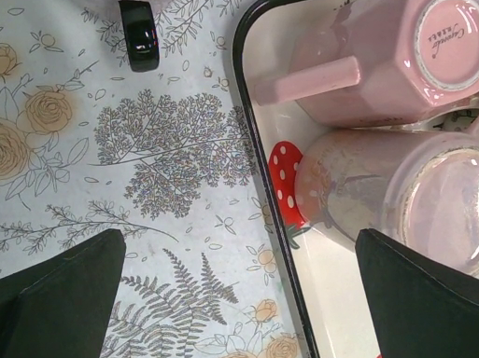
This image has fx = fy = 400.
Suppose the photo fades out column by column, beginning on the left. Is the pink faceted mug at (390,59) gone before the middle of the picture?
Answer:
no
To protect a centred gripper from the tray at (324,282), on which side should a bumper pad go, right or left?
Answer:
right
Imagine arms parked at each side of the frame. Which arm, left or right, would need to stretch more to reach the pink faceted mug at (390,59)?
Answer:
left
